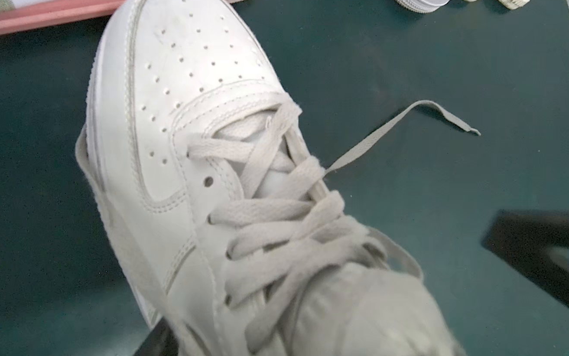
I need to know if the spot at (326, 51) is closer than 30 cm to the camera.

yes

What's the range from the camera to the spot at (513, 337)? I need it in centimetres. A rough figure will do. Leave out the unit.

29

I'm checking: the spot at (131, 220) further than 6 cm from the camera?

yes

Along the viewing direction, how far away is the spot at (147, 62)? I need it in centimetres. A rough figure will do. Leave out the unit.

11

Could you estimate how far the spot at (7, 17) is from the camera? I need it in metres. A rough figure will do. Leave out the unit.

0.12

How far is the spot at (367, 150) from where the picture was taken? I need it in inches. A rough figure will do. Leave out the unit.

9

